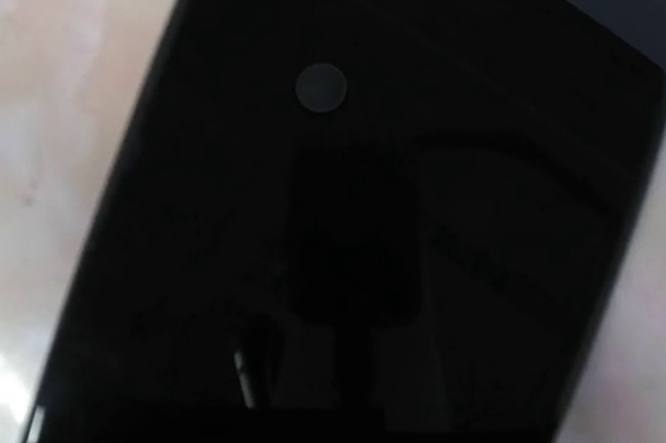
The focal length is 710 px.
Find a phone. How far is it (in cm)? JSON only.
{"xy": [362, 231], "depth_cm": 10.0}
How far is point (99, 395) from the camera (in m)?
0.103
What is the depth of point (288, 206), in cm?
10.1
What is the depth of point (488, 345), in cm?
9.7
